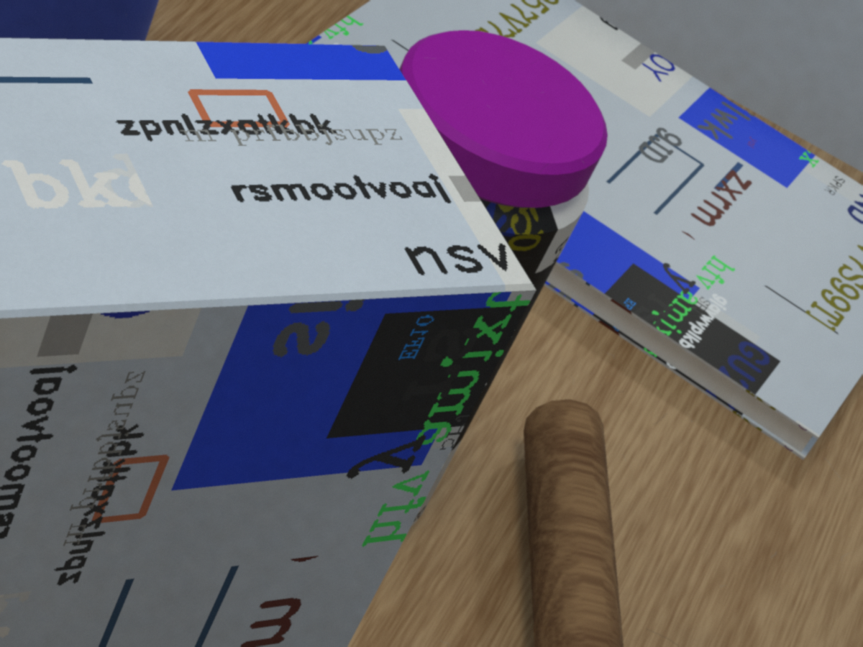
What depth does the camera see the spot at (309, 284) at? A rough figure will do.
From the viewpoint of this photo, the spot at (309, 284) is 33 cm away.

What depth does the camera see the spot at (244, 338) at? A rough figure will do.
From the viewpoint of this photo, the spot at (244, 338) is 33 cm away.

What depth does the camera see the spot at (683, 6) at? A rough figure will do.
From the viewpoint of this photo, the spot at (683, 6) is 98 cm away.

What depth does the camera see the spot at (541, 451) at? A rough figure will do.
From the viewpoint of this photo, the spot at (541, 451) is 65 cm away.

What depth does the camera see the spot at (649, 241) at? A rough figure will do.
From the viewpoint of this photo, the spot at (649, 241) is 77 cm away.

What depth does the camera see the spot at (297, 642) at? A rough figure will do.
From the viewpoint of this photo, the spot at (297, 642) is 40 cm away.

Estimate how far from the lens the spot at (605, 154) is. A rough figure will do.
In this image, the depth of the spot at (605, 154) is roughly 80 cm.

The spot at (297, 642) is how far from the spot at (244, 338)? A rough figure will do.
The real-world distance between the spot at (244, 338) and the spot at (297, 642) is approximately 9 cm.

